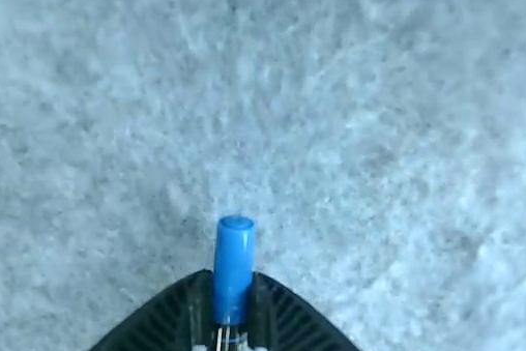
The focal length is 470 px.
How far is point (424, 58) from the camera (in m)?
0.109
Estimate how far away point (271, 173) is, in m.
0.121
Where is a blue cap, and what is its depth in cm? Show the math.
Position in the image: (236, 231)
Edge pixels: (229, 324), (237, 215)
Apparent size = sqrt((237 - 229)^2 + (324 - 215)^2) = 109 px
Actual size ≈ 2.7 cm
Distance = focal length * actual size / apparent size = 470 * 2.7 / 109 = 11.6 cm
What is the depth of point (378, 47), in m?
0.108
